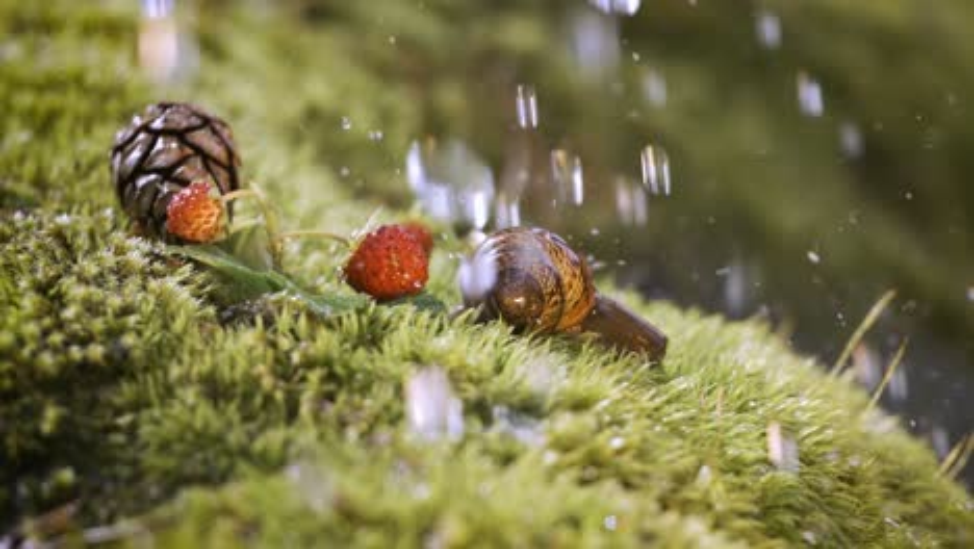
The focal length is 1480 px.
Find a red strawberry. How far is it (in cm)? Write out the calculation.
Pixel: (388, 263)
Edges: (346, 277), (425, 252)
Size in the image = √((425 - 346)² + (277 - 252)²) = 83 px
Physical size ≈ 1.4 cm
Depth = focal length × physical size / size in the image = 1480 × 1.4 / 83 = 25.0 cm
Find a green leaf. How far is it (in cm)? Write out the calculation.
Pixel: (261, 281)
Edges: (169, 252), (367, 304)
Size in the image = √((367 - 169)² + (304 - 252)²) = 205 px
Physical size ≈ 3.4 cm
Depth = focal length × physical size / size in the image = 1480 × 3.4 / 205 = 24.5 cm
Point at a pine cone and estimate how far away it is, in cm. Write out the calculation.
Pixel: (169, 161)
Edges: (121, 202), (219, 119)
Size in the image = √((219 - 121)² + (202 - 119)²) = 128 px
Physical size ≈ 2.3 cm
Depth = focal length × physical size / size in the image = 1480 × 2.3 / 128 = 26.6 cm
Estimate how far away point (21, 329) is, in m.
0.224
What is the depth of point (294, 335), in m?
0.235
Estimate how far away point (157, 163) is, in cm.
26.7
